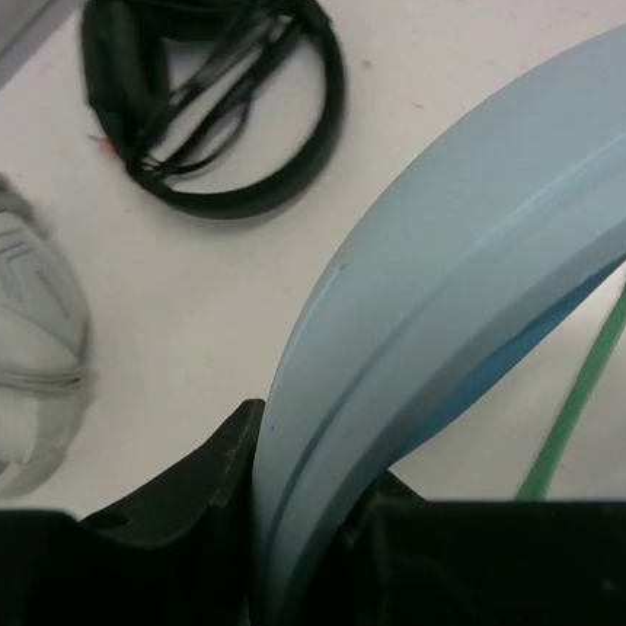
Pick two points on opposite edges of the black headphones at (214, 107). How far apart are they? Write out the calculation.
Actual size ≈ 16.6 cm
Edge pixels: (92, 107), (344, 107)
Size in pixels = 344 − 92 = 252 px
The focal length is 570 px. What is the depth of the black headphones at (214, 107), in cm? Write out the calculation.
Depth = focal length × actual size ÷ size in pixels = 570 × 16.6 ÷ 252 = 37.5 cm
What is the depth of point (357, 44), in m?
0.38
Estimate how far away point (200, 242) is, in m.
0.41
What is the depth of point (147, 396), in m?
0.41
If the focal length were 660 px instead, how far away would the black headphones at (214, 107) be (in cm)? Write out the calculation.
Depth = focal length × actual size ÷ size in pixels = 660 × 16.6 ÷ 252 = 43.5 cm
